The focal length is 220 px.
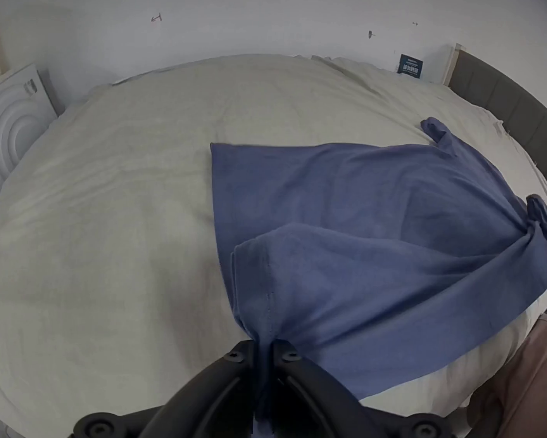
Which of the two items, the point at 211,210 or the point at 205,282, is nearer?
the point at 205,282

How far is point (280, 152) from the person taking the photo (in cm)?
30.3

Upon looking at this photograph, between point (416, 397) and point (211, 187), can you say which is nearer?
point (416, 397)

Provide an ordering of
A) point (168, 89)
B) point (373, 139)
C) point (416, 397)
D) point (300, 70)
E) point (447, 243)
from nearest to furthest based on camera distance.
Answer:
point (416, 397) < point (447, 243) < point (373, 139) < point (168, 89) < point (300, 70)

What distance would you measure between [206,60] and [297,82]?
48.2 cm

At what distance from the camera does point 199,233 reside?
224 millimetres

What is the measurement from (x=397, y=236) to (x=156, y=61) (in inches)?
44.73

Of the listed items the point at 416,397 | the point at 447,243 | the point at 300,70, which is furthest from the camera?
the point at 300,70

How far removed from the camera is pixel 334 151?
0.311 meters

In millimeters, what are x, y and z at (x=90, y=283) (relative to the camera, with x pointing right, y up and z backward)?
(-199, -65, -178)

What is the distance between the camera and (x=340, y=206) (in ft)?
0.799

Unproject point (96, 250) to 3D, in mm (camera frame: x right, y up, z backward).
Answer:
(-207, -31, -203)

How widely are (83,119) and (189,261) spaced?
0.633 metres

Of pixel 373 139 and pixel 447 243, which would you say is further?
pixel 373 139

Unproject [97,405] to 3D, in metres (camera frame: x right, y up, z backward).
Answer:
(-0.160, -0.164, -0.104)

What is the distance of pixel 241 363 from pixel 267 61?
89.9cm

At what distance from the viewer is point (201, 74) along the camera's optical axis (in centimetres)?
59.1

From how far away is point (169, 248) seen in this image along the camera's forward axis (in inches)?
8.30

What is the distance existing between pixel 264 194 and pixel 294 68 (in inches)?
24.68

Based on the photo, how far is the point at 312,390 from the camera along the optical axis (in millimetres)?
58

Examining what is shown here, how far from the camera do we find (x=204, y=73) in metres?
0.600

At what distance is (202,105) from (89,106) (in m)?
0.504

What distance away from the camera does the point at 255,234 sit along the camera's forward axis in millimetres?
217
